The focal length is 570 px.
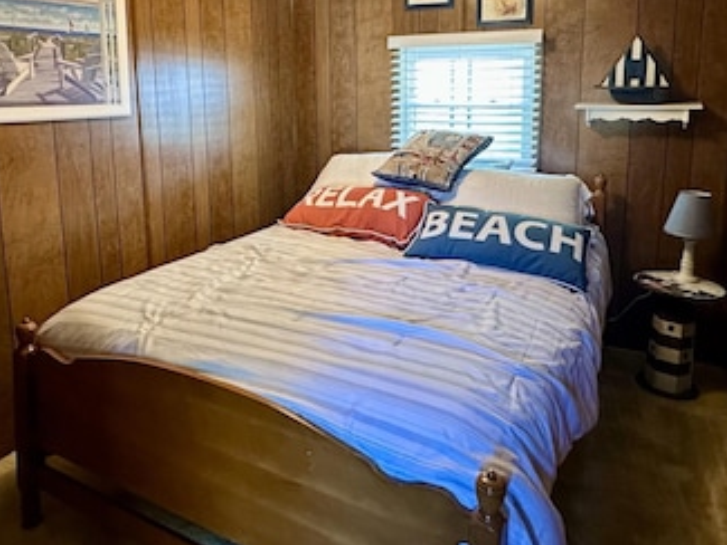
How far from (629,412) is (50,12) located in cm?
301

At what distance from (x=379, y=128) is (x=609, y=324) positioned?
1731 millimetres

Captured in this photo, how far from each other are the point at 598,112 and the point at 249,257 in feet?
6.19

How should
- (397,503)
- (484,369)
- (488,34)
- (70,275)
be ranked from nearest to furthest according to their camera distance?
(397,503) → (484,369) → (70,275) → (488,34)

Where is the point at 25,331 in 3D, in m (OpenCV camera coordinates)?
(-1.08, 0.17, 1.86)

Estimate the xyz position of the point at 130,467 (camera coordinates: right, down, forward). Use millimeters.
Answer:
(-685, 548, 1783)

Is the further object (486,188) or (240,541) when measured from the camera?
(486,188)

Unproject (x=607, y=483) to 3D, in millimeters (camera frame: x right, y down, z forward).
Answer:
(882, 730, 2255)

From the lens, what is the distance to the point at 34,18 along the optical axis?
207 centimetres

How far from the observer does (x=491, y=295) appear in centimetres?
211

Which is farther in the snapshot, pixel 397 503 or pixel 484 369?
pixel 484 369

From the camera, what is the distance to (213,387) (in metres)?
1.51

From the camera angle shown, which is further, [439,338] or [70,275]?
[70,275]

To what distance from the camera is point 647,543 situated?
6.55ft

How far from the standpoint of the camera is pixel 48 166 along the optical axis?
231cm

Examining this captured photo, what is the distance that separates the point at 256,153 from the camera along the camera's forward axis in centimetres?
346

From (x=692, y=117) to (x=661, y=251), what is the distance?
71cm

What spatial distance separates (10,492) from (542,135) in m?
2.91

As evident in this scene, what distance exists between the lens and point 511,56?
307cm

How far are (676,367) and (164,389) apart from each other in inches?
91.0

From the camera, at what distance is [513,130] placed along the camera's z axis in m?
3.18

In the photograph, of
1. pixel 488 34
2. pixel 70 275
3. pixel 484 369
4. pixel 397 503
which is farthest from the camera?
pixel 488 34

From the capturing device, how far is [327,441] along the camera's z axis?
137cm
